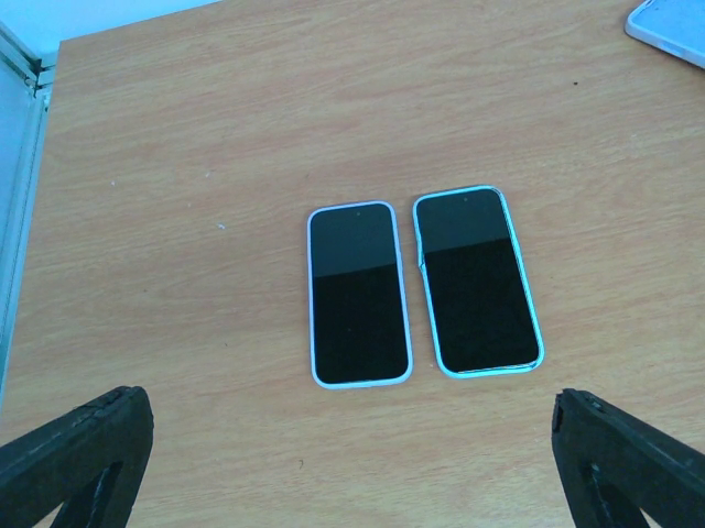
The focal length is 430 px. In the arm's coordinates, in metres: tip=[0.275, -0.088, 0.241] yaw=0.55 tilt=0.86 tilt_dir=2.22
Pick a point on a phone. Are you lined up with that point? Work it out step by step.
Phone: pixel (486, 334)
Where the gripper would land if lowered straight down: (391, 435)
Error right in the image ≈ 0.071 m
Error up in the image ≈ 0.069 m
Image right, in the arm's axes = (cos(yaw), sin(yaw)) = (cos(0.55), sin(0.55)) = (0.853, 0.523)
Image up, in the arm's axes = (-sin(yaw), cos(yaw)) = (-0.523, 0.853)
Move = error right × image right + error up × image up = 0.071 × (0.853, 0.523) + 0.069 × (-0.523, 0.853) = (0.024, 0.096) m
Target = tip + move = (0.275, -0.088) + (0.024, 0.096) = (0.299, 0.008) m
Distance to move = √(0.024² + 0.096²) = 0.099 m
Lined up (within 0.02 m)? 0.099 ≥ 0.02, so no
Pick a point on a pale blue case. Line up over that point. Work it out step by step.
Pale blue case: pixel (532, 365)
Where the gripper would land if lowered straight down: (391, 435)
Error right in the image ≈ 0.101 m
Error up in the image ≈ 0.046 m
Image right, in the arm's axes = (cos(yaw), sin(yaw)) = (cos(0.55), sin(0.55)) = (0.853, 0.523)
Image up, in the arm's axes = (-sin(yaw), cos(yaw)) = (-0.523, 0.853)
Move = error right × image right + error up × image up = 0.101 × (0.853, 0.523) + 0.046 × (-0.523, 0.853) = (0.062, 0.092) m
Target = tip + move = (0.275, -0.088) + (0.062, 0.092) = (0.337, 0.004) m
Distance to move = √(0.062² + 0.092²) = 0.111 m
Lined up to begin with (within 0.02 m)? 0.111 ≥ 0.02, so no
